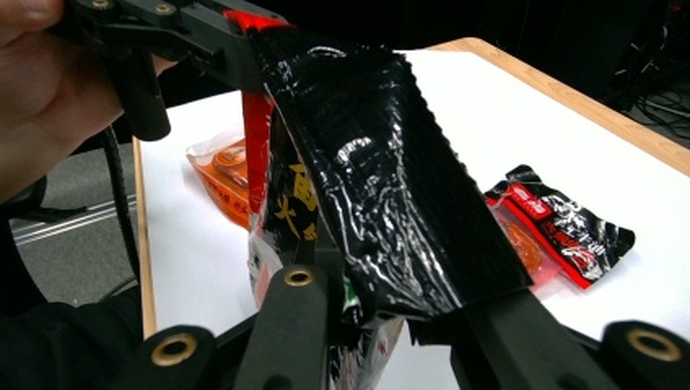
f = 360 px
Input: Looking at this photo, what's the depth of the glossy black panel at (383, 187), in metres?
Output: About 0.074 m.
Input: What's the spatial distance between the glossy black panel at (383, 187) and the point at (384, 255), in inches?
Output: About 0.6 in.
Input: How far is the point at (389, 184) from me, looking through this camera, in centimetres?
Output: About 7.4 cm.
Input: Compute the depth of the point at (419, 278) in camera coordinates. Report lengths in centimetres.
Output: About 6.6 cm.
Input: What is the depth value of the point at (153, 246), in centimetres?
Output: About 32.6 cm.
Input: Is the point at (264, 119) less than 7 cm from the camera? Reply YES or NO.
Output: NO.
